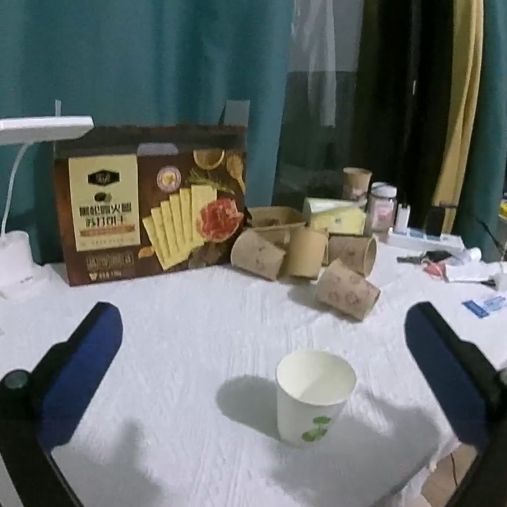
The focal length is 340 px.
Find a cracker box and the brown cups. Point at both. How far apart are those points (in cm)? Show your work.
Cracker box: at (155, 206), depth: about 53.5 cm
Brown cups: at (347, 298), depth: about 46.7 cm
Offset in the image plane: about 32.2 cm
Depth offset = 53.5 - 46.7 = 6.8 cm
Total distance = sqrt(offset in the image plane^2 + depth offset^2) = sqrt(32.2^2 + 6.8^2) = 32.9 cm
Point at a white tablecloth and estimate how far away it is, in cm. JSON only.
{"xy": [177, 362], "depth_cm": 37.3}
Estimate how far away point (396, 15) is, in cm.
115.7
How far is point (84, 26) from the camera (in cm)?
46.9
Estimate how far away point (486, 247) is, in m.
1.077
